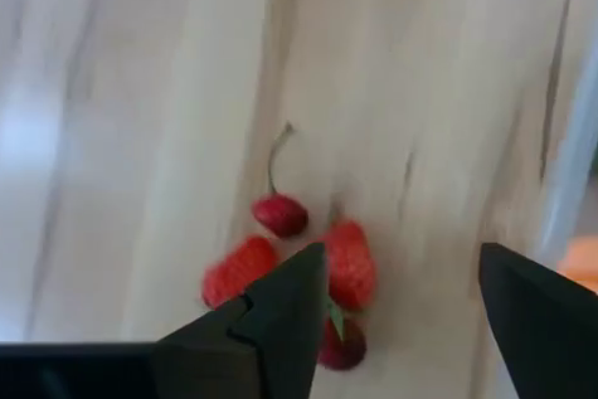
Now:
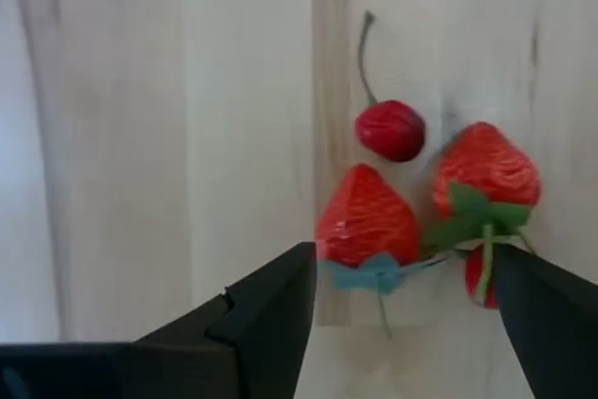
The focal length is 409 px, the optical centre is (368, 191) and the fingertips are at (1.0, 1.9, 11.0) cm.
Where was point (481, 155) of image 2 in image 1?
[338, 247]
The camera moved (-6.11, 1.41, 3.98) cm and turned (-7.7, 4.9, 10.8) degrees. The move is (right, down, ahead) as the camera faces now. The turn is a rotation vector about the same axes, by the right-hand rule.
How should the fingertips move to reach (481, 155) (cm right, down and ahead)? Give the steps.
In image 1: (338, 247)
Lens distortion: small
Without the rotation = (338, 247) rotated by (7.7, -4.9, -10.8) degrees = (309, 200)
Parallax in x = 309 - 481 = -172 px
Pixels from centre = 309 - 368 = -59 px
Depth = (focal length * move right - pixels from centre * move ahead) / parallax = (409 * (-6.11) - (-59) * 3.98) / (-172) = (-2498.99 - (-234.82)) / (-172) = -2264.17 / (-172) = 13.2 cm
Right of the camera = (x - centre x) * depth / focal length = (481 - 368) * 13.2 / 409 = 3.6 cm
Down from the camera = (y - centre y) * depth / focal length = (155 - 191) * 13.2 / 409 = -1.2 cm
Offset = (right, down, depth) - fingertips = (3.6, -1.2, 13.2) - (1.0, 1.9, 11.0) = (2.6, -3.1, 2.2) cm
Between the fingers? no
